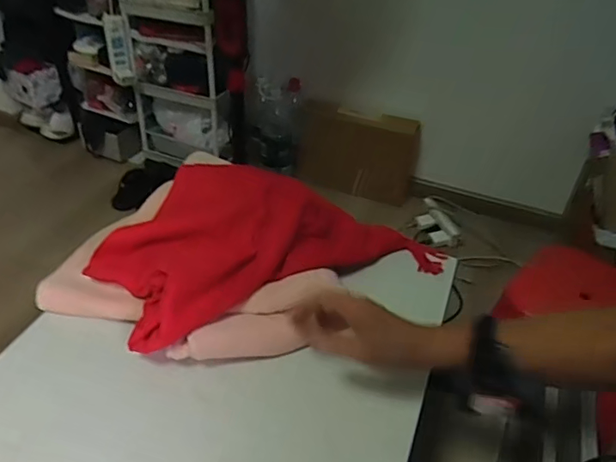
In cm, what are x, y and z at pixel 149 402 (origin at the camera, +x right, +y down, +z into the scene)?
(-18.2, 19.8, 60.1)

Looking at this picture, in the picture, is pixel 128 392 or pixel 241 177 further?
pixel 241 177

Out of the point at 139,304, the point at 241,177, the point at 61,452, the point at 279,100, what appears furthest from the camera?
the point at 279,100

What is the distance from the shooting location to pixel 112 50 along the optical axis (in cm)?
149.4

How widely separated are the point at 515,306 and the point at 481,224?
580 millimetres

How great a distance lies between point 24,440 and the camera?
1.860 feet

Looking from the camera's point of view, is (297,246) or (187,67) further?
(187,67)

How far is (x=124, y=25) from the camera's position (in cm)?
145.4

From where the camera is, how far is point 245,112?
5.150 feet

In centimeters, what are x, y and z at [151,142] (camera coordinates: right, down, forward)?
(-50.4, -28.6, 169.4)

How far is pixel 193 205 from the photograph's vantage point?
0.69 meters

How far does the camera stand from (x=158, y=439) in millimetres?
581

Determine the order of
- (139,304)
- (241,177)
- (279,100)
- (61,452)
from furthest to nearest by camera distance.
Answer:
(279,100)
(241,177)
(139,304)
(61,452)

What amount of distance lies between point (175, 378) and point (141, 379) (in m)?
0.04

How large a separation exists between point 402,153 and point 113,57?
86.9 centimetres

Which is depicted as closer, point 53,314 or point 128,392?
point 128,392

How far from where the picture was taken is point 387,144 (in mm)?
1537

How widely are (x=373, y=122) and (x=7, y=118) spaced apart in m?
1.28

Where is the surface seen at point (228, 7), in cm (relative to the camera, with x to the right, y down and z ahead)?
(-17.4, -49.2, 116.9)

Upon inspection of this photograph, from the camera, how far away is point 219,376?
61.9cm

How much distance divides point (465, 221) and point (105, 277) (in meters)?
1.12

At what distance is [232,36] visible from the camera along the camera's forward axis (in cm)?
117.8

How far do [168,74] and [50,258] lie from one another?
0.62 m
